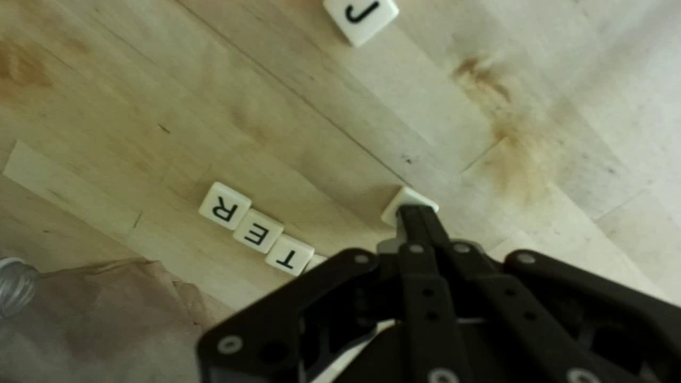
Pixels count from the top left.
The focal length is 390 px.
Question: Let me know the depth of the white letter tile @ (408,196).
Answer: Approximately 17 cm.

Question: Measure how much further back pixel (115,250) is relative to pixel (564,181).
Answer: Approximately 4 cm.

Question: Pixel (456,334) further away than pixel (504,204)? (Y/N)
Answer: N.

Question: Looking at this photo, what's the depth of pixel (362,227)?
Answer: Approximately 18 cm.

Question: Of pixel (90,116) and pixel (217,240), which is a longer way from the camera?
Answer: Pixel (217,240).

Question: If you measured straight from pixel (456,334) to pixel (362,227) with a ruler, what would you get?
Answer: Approximately 10 cm.

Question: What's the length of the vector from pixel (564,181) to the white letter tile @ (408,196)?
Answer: Approximately 6 cm.

